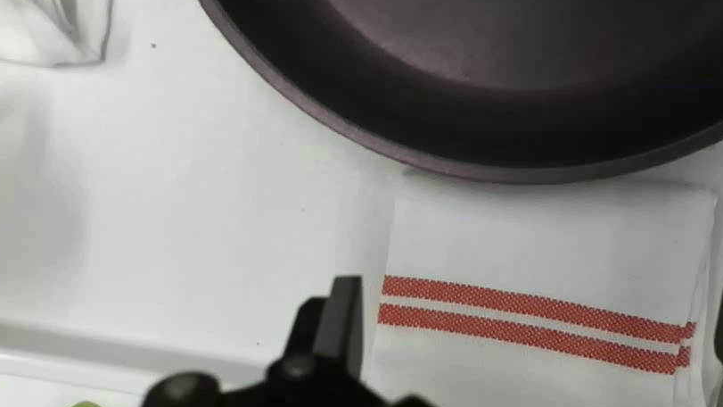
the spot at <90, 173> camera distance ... 13.3 inches
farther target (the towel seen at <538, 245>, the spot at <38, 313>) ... the spot at <38, 313>
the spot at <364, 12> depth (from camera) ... 12.0 inches
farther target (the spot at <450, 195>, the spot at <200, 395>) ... the spot at <450, 195>
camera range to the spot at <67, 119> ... 13.3 inches
